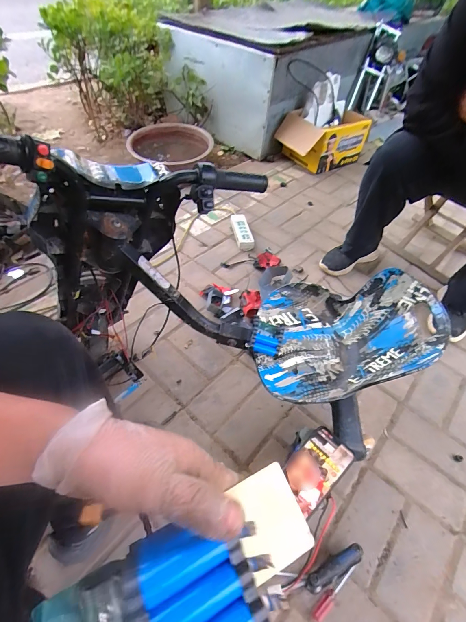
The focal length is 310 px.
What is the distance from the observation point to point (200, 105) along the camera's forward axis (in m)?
1.67

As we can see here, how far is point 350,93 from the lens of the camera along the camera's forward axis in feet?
6.55

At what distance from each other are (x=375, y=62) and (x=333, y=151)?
938 millimetres

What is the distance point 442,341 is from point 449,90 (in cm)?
55.1

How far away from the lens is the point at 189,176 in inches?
20.37

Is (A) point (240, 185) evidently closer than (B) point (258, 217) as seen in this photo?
Yes

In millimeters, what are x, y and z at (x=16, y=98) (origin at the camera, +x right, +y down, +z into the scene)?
(-1496, -1468, 2142)

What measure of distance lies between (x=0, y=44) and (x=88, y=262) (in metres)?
1.46

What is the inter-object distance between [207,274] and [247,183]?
54.0 cm

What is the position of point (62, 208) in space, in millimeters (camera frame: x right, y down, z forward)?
(-298, -179, 541)

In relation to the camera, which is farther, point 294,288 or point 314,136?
point 314,136

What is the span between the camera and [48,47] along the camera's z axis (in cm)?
150.1

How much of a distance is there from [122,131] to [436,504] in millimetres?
2017

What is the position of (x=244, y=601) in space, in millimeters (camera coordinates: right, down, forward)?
(7, 162, 172)

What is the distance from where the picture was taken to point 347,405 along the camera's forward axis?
2.106 ft

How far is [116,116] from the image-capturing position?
1.80m

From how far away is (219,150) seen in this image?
1639 millimetres

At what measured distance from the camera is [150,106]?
1.86m

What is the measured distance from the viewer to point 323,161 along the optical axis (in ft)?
4.96

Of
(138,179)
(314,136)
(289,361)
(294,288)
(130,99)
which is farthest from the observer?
(130,99)

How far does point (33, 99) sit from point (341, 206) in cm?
224.6

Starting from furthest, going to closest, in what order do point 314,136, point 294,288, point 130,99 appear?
point 130,99
point 314,136
point 294,288

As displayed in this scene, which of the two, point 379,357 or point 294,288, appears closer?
point 379,357
